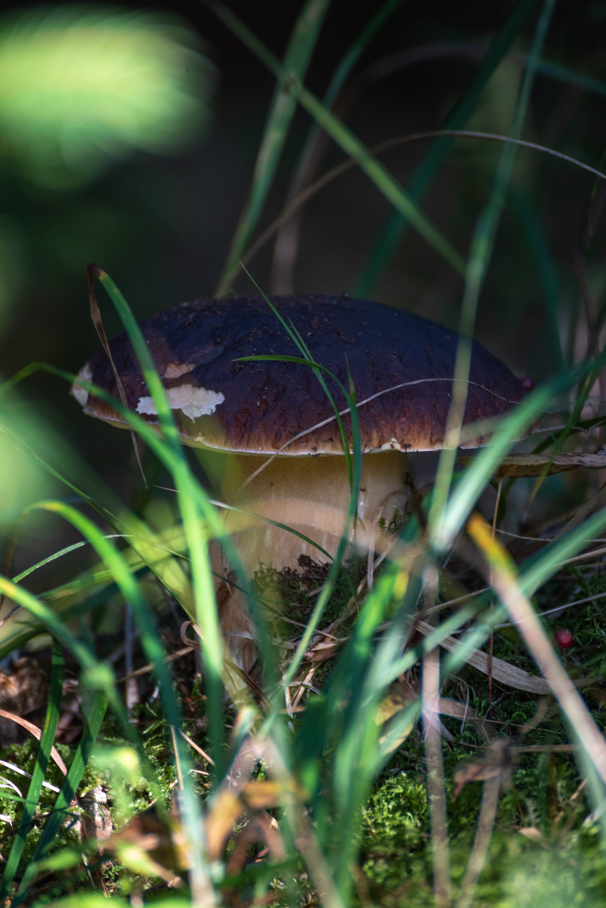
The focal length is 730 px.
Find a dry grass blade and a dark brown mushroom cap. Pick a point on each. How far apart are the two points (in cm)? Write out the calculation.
Dry grass blade: pixel (108, 350), depth ~ 19.4 cm
Dark brown mushroom cap: pixel (294, 389), depth ~ 20.1 cm
Offset across the image ~ 5.0 cm
Depth offset = 20.1 - 19.4 = 0.7 cm
Total distance = sqrt(offset across the image**2 + depth offset**2) = sqrt(5.0**2 + 0.7**2) = 5.0 cm
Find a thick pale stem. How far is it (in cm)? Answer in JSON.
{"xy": [300, 511], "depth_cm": 23.3}
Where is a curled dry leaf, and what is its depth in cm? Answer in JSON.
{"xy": [498, 666], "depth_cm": 19.4}
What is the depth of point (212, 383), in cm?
20.4
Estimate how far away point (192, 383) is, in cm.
20.5
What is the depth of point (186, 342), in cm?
21.8
